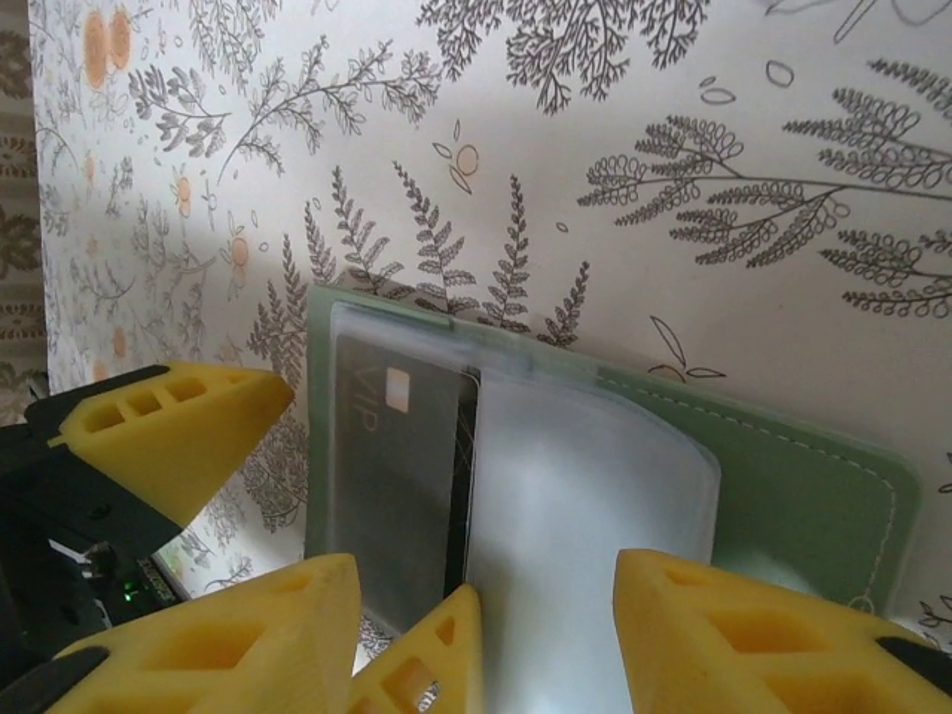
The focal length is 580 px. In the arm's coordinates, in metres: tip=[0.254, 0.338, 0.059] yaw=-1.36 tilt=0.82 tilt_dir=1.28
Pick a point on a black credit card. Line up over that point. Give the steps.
Black credit card: pixel (405, 409)
Where the gripper would land: (606, 517)
Gap right in the image ≈ -0.063 m
Gap up in the image ≈ 0.017 m
Image right, in the arm's axes = (cos(yaw), sin(yaw)) = (cos(-1.36), sin(-1.36)) = (0.209, -0.978)
Image up, in the arm's axes = (-sin(yaw), cos(yaw)) = (0.978, 0.209)
Move = gap right × image right + gap up × image up = -0.063 × (0.209, -0.978) + 0.017 × (0.978, 0.209) = (0.003, 0.065) m
Target = tip + move = (0.254, 0.338) + (0.003, 0.065) = (0.257, 0.403) m
Length of the move = √(0.003² + 0.065²) = 0.065 m
Lined up before the move (within 0.02 m)? 0.065 ≥ 0.02, so no
